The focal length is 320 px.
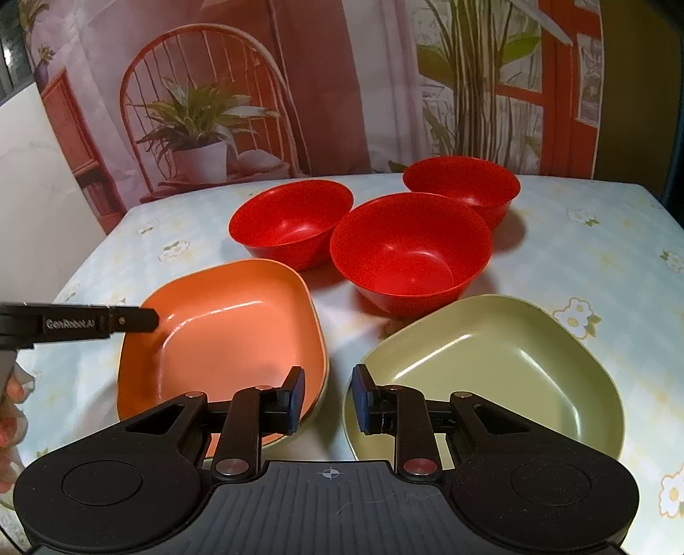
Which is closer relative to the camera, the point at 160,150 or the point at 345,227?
the point at 345,227

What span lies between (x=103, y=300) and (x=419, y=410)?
16.24 inches

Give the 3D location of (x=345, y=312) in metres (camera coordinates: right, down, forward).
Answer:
(0.013, 0.011, 0.253)

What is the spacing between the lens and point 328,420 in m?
0.187

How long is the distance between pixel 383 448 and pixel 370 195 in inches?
12.17

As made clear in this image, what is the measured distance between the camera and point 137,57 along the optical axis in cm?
40.5

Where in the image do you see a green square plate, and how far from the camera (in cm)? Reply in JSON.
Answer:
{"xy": [495, 371], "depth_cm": 17.9}

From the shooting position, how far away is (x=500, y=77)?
0.328m

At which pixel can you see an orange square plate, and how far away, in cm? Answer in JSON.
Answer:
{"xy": [230, 332], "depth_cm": 24.3}

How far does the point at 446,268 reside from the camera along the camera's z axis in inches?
9.96

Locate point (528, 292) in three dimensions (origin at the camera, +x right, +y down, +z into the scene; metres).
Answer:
(0.165, -0.005, 0.228)

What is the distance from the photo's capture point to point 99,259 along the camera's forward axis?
0.432 m

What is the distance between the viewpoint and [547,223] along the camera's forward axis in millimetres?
285

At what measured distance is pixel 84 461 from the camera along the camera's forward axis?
4.6 centimetres

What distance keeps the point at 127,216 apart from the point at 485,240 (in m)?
0.638

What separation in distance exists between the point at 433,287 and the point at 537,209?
0.196m

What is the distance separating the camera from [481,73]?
13.21 inches

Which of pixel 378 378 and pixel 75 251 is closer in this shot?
pixel 378 378

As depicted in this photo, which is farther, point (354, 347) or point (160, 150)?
point (160, 150)
